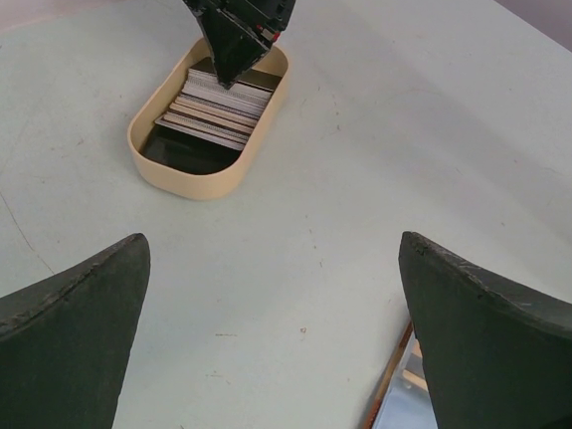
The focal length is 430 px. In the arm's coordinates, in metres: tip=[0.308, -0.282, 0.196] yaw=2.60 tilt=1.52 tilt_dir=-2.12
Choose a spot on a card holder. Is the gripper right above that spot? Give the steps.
Card holder: pixel (196, 185)
Going straight down, the gripper lands at: (250, 375)
Gap right in the image ~ -0.050 m
Gap up in the image ~ 0.139 m
Image right, in the arm's axes = (cos(yaw), sin(yaw)) = (cos(2.60), sin(2.60)) = (-0.857, 0.516)
Image up, in the arm's axes = (-sin(yaw), cos(yaw)) = (-0.516, -0.857)
Move = gap right * image right + gap up * image up = -0.050 * (-0.857, 0.516) + 0.139 * (-0.516, -0.857) = (-0.029, -0.145) m
New position = tip + move = (0.308, -0.282) + (-0.029, -0.145) = (0.279, -0.427) m
Distance to move = sqrt((-0.029)**2 + (-0.145)**2) = 0.148 m
Lined up (within 0.02 m)? 0.148 >= 0.02, so no
